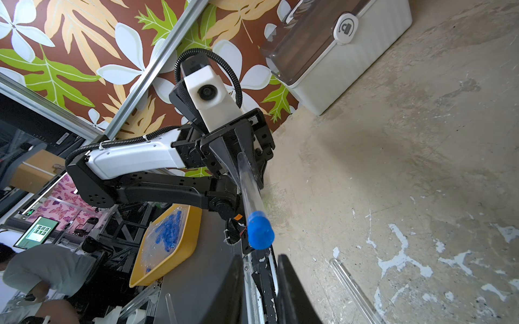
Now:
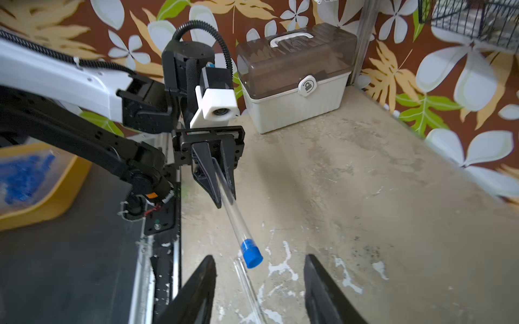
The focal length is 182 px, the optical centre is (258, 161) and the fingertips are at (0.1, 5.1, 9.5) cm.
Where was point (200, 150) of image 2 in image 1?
[216, 146]
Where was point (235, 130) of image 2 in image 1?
[252, 115]
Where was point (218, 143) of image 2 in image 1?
[234, 133]
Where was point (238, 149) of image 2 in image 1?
[264, 134]
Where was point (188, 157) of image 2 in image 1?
[215, 161]
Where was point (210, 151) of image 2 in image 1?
[226, 143]
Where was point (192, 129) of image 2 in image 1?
[210, 133]
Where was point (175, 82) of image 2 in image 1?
[189, 111]
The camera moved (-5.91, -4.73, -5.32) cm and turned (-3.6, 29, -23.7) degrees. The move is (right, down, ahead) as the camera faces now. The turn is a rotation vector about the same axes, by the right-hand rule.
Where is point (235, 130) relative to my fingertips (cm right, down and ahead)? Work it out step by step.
In image 1: (252, 115)
Lens distortion: small
Corrected for the turn = (252, 115) rotated by (3.6, -29, 23.7) degrees = (178, 77)
Parallax in x = 178 − 235 = -57 px
Pixels from centre = 178 − 258 = -80 px
Depth = (focal length × move right − pixels from centre × move ahead) / parallax = (182 × (-5.91) − (-80) × (-5.32)) / (-57) = (-1075.62 − 425.6) / (-57) = -1501.22 / (-57) = 26.3 cm
Right of the camera ≈ -3.3 cm
Down from the camera ≈ -4.2 cm
From the fingertips = (right, down, depth) − fingertips = (-3.3, -4.2, 26.3) − (0.1, 5.1, 9.5) = (-3.4, -9.3, 16.8) cm
Would closing now pinch that exact spot? no
